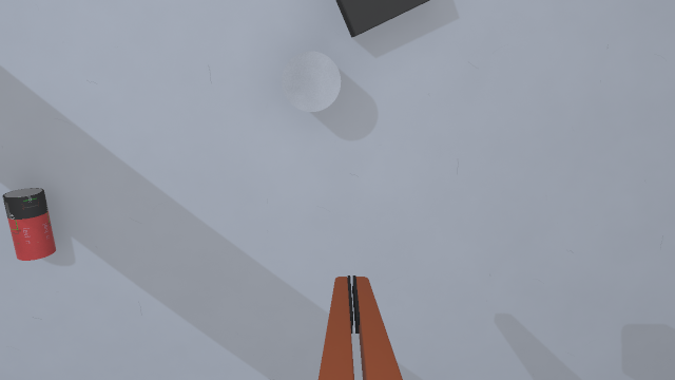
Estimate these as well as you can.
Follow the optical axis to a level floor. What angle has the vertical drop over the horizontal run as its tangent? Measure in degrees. 73
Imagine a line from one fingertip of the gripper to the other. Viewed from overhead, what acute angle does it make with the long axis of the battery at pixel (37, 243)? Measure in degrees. 89
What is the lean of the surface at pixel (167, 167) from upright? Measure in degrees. 90
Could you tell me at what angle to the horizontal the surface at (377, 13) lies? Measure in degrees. 0
